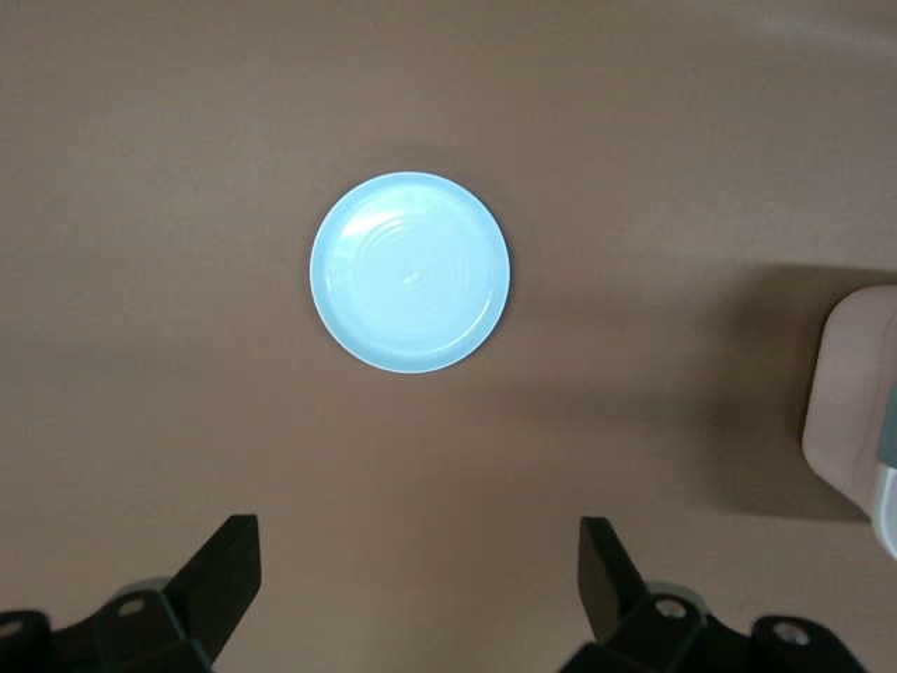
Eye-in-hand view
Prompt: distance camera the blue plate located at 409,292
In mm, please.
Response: about 522mm

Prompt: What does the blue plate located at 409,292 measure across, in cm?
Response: about 18.7cm

